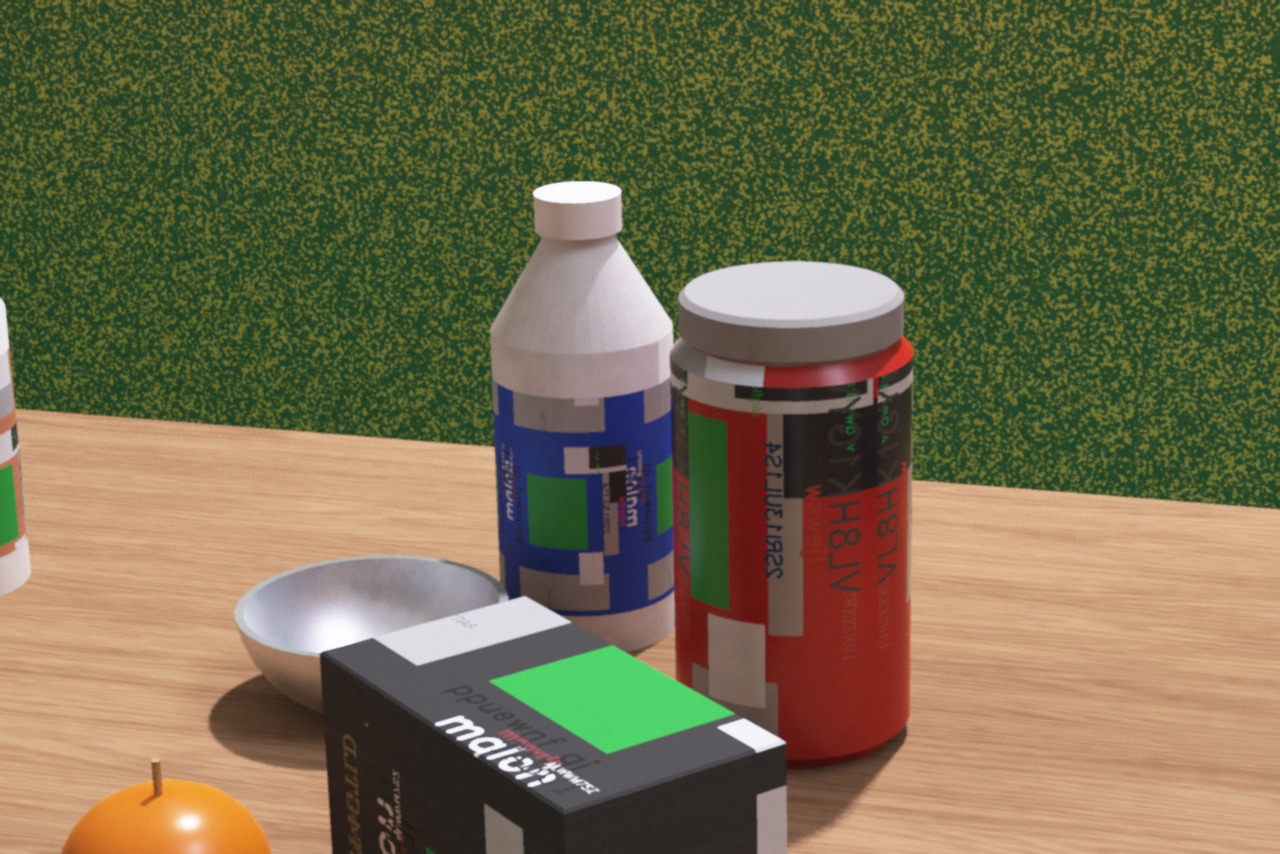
Please compare the spot at pixel (483, 502) and the jar seen at (795, 503) and say which is nearer to the camera. Answer in a sentence.
The jar seen at (795, 503) is closer to the camera.

Please compare the spot at pixel (992, 582) and the spot at pixel (863, 255) and say which is nearer to the camera. Answer in a sentence.
The spot at pixel (992, 582) is closer to the camera.

Please compare the spot at pixel (911, 292) and the bottle seen at (585, 426) and say which is nearer to the camera. Answer in a sentence.
The bottle seen at (585, 426) is closer to the camera.

Please compare the spot at pixel (352, 21) and the spot at pixel (19, 483) and say which is nearer to the camera. Answer in a sentence.
The spot at pixel (19, 483) is closer to the camera.

Tell me the distance from the viewpoint to the spot at pixel (550, 700). (Unit: inches) Roughly is fine. Answer in a sentence.
It's roughly 30 in from the lens.

